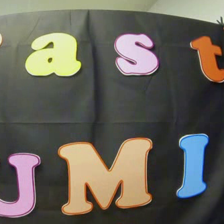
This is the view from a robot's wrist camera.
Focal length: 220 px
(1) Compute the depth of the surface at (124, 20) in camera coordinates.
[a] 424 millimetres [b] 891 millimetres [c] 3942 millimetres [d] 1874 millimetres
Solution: b
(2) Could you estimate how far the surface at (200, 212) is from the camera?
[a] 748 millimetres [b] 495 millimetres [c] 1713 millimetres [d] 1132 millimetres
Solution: a
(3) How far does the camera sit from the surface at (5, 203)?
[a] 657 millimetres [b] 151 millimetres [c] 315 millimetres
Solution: a
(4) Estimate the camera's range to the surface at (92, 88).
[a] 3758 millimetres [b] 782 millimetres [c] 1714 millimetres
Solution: b
